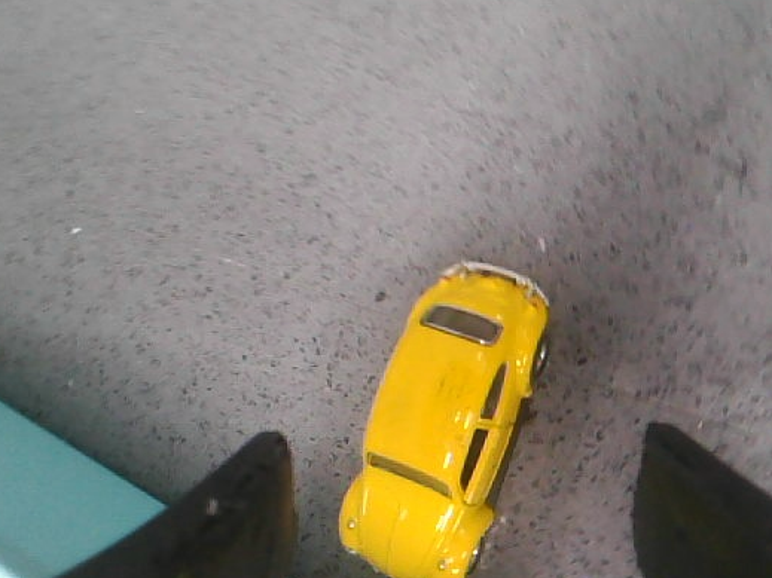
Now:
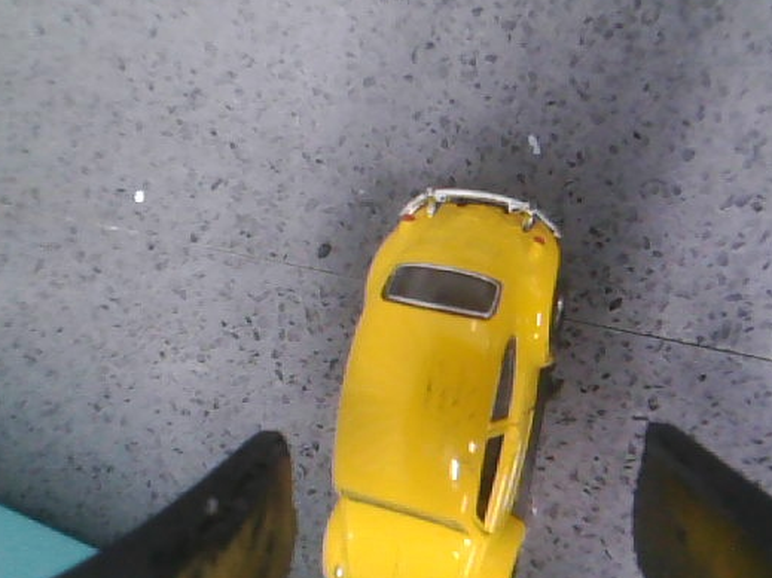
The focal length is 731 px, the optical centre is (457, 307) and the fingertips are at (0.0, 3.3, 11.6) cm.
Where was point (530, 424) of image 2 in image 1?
[508, 436]
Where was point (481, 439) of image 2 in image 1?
[471, 426]
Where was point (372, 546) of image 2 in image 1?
[380, 503]
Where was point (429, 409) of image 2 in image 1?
[439, 398]
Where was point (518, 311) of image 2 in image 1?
[511, 348]
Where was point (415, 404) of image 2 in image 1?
[431, 393]
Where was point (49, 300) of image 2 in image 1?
[166, 307]
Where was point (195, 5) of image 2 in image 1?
[323, 117]
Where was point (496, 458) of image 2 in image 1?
[480, 448]
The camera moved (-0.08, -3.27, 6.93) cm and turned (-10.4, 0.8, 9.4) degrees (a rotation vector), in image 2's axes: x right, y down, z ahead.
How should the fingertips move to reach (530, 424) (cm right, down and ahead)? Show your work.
Match in image 1: (508, 436)
Lens distortion: small
With the camera's turn undone = (508, 436) rotated by (10.4, -0.8, -9.4) degrees = (506, 293)
Parallax in y = 293 - 424 = -131 px
Pixels from centre = 293 - 307 = -14 px
Depth = (focal length * move down - pixels from centre * move ahead) / parallax = (731 * (-3.27) - (-14) * 6.93) / (-131) = (-2390.37 - (-97.02)) / (-131) = -2293.35 / (-131) = 17.5 cm
Right of the camera = (x - centre x) * depth / focal length = (530 - 457) * 17.5 / 731 = 1.7 cm
Down from the camera = (y - centre y) * depth / focal length = (424 - 307) * 17.5 / 731 = 2.8 cm
Offset = (right, down, depth) - fingertips = (1.7, 2.8, 17.5) - (0.0, 3.3, 11.6) = (1.7, -0.5, 5.9) cm
Is that point where the fingertips would close? no
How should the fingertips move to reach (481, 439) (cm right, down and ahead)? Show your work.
Match in image 1: (471, 426)
Lens distortion: small
With the camera's turn undone = (471, 426) rotated by (10.4, -0.8, -9.4) degrees = (469, 290)
Parallax in y = 290 - 439 = -149 px
Pixels from centre = 290 - 307 = -17 px
Depth = (focal length * move down - pixels from centre * move ahead) / parallax = (731 * (-3.27) - (-17) * 6.93) / (-149) = (-2390.37 - (-117.81)) / (-149) = -2272.56 / (-149) = 15.3 cm
Right of the camera = (x - centre x) * depth / focal length = (481 - 457) * 15.3 / 731 = 0.5 cm
Down from the camera = (y - centre y) * depth / focal length = (439 - 307) * 15.3 / 731 = 2.8 cm
Offset = (right, down, depth) - fingertips = (0.5, 2.8, 15.3) - (0.0, 3.3, 11.6) = (0.5, -0.5, 3.7) cm
Is that point where the fingertips would close? no
